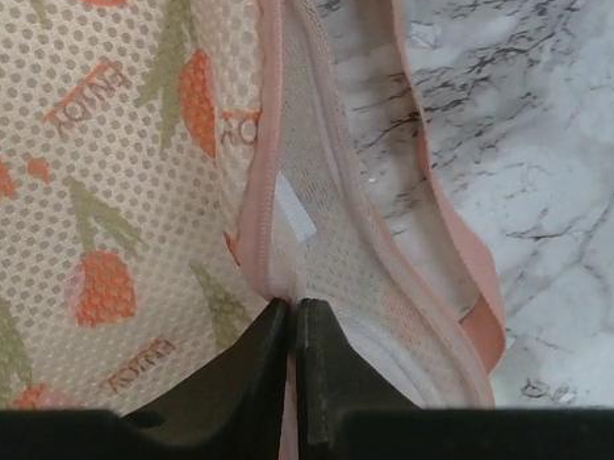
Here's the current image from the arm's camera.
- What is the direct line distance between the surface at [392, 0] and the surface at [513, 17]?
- 4.3 cm
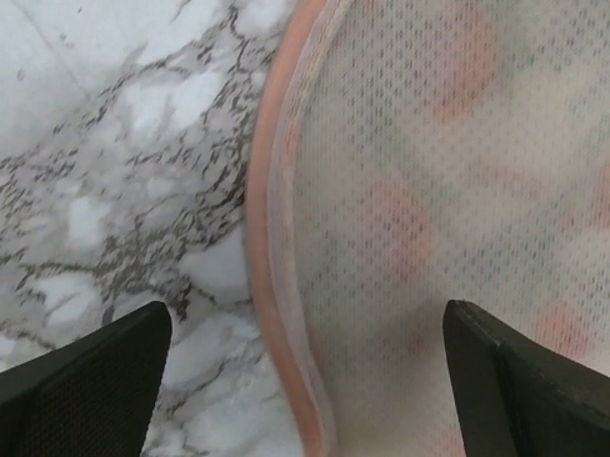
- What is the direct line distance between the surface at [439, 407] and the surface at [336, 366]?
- 3.5 cm
